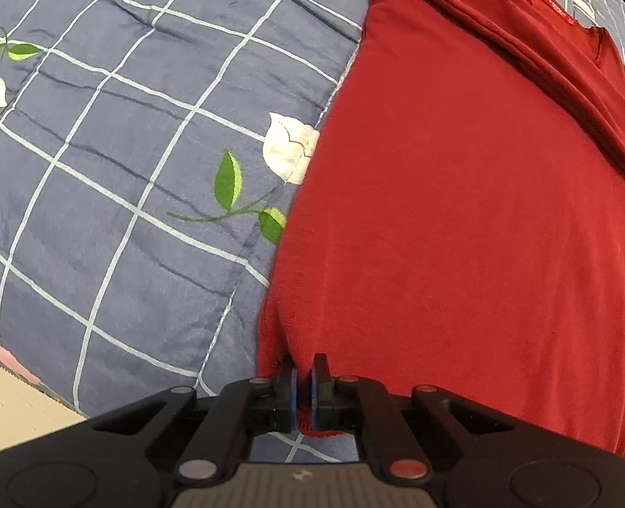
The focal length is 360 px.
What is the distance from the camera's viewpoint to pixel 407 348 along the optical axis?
19.1 centimetres

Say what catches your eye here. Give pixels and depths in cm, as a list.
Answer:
- blue checked quilt (83, 161): 17.8 cm
- red shirt (470, 233): 20.9 cm

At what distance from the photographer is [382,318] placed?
19.0 centimetres

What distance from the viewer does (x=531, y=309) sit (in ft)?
0.697

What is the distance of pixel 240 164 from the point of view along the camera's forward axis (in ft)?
0.640

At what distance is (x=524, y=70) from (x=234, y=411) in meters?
0.337

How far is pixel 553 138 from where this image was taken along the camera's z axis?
244mm

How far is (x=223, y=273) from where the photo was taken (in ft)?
0.617

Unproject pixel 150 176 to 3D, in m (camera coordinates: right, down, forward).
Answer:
(-0.091, -0.045, 0.186)

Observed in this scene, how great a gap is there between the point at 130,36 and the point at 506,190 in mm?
283

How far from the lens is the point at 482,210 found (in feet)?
0.701

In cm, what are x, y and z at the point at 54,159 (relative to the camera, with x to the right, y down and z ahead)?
(-15.8, -6.2, 17.4)

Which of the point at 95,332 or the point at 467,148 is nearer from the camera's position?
the point at 95,332

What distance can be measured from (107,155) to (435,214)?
7.82 inches

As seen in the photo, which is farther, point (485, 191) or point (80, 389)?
point (485, 191)

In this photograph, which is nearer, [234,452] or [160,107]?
[234,452]

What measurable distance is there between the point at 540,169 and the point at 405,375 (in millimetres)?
189

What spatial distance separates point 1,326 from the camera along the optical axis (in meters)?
0.162
